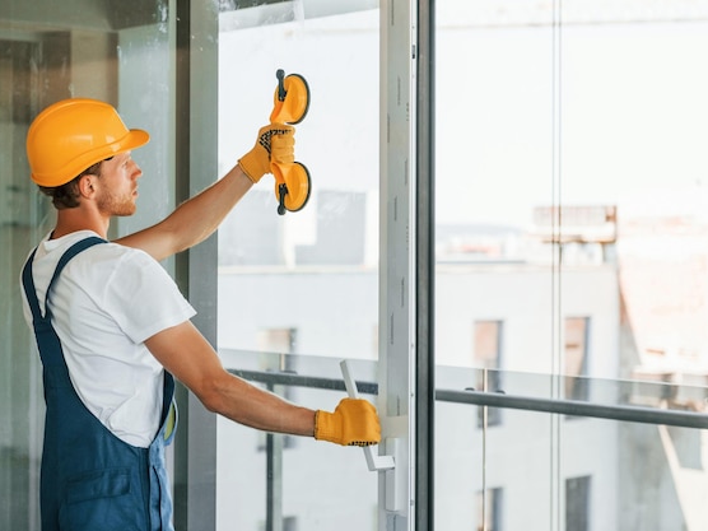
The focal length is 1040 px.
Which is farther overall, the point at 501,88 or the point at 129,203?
the point at 501,88

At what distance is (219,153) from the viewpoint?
2257 mm

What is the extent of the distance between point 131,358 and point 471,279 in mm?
5635

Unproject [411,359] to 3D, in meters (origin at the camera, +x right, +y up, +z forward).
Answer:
(0.11, -0.18, 1.97)

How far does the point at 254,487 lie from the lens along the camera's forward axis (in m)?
2.30

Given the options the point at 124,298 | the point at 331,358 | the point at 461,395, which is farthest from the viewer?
the point at 461,395

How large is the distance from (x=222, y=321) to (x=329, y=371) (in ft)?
0.85

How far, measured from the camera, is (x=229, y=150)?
2.24 m

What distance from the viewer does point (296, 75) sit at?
79.0 inches

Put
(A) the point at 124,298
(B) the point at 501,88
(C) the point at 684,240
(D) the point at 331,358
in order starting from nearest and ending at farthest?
1. (A) the point at 124,298
2. (D) the point at 331,358
3. (C) the point at 684,240
4. (B) the point at 501,88

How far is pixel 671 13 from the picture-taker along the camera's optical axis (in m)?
5.14

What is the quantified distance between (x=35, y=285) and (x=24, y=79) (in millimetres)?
596

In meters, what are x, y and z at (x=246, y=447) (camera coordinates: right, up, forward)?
(-0.24, -0.40, 2.30)

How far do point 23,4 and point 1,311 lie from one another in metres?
0.67

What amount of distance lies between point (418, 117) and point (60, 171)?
27.5 inches

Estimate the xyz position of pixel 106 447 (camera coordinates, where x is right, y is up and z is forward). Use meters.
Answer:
(-0.43, -0.32, 1.82)

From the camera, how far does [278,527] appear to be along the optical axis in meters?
2.30

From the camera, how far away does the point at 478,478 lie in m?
6.19

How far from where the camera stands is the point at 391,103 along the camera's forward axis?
1989mm

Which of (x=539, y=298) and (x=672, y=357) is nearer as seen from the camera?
(x=672, y=357)

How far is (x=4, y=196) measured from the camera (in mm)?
2253

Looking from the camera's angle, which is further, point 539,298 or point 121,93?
point 539,298

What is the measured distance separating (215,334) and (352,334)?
0.30m
